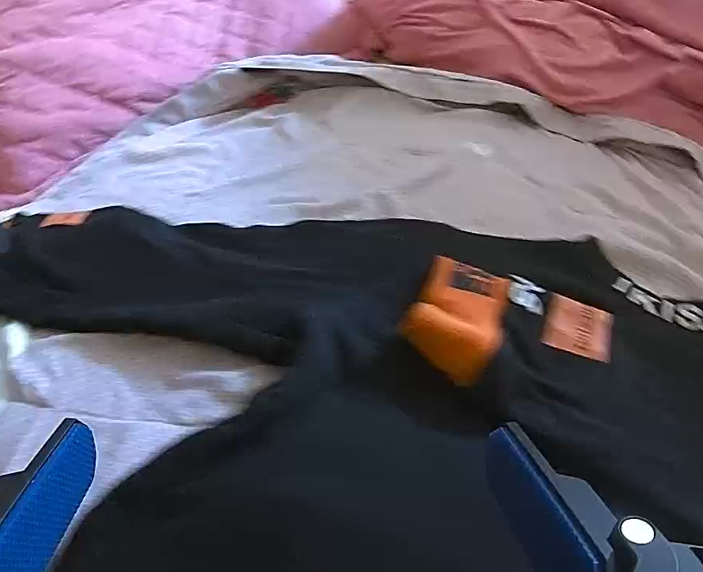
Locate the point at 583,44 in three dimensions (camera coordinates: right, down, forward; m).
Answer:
(0.307, -0.305, 0.518)

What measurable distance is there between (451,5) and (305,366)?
0.599 metres

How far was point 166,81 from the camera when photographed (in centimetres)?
53.5

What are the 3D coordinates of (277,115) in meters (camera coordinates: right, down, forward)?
(-0.080, -0.192, 0.519)

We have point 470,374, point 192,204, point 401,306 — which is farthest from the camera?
point 192,204

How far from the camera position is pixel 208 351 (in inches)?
10.59

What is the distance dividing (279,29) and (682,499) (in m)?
0.717

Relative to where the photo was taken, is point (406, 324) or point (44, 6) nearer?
point (406, 324)

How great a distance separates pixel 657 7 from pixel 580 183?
1.087 feet

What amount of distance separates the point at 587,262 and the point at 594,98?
30.5 cm

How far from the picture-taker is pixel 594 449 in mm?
221

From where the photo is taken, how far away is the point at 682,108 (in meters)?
0.498

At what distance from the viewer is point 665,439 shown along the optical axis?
0.228 metres

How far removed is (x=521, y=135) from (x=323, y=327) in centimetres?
37.8

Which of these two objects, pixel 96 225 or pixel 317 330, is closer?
pixel 317 330

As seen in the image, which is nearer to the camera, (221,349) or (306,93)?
(221,349)

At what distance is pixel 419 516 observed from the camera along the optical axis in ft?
0.638

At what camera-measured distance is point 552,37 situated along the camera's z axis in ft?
1.751

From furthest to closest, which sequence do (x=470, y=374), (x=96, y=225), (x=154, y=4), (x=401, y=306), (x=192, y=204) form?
(x=154, y=4) → (x=192, y=204) → (x=96, y=225) → (x=401, y=306) → (x=470, y=374)

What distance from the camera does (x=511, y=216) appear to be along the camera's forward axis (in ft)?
1.300

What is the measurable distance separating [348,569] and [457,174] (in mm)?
361

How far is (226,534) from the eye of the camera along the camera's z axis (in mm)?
178

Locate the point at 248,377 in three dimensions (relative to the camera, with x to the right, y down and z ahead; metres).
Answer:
(-0.056, 0.050, 0.259)
